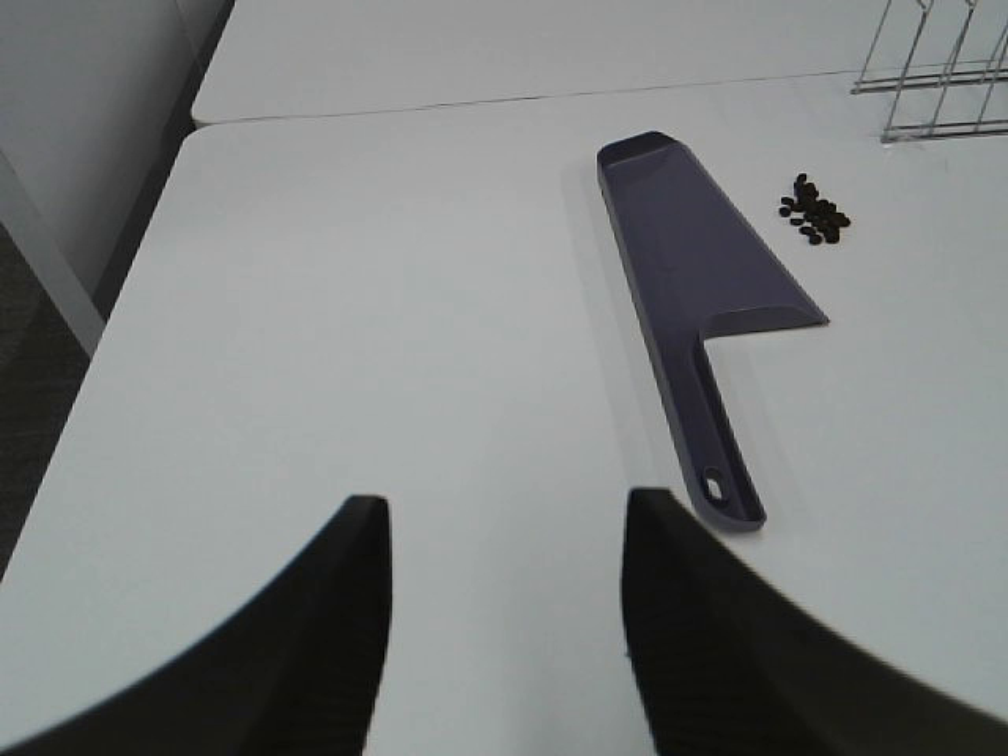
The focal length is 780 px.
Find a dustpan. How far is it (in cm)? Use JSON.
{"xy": [693, 252], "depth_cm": 52.8}
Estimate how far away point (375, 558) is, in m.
0.111
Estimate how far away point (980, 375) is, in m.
0.443
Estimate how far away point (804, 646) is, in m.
0.077
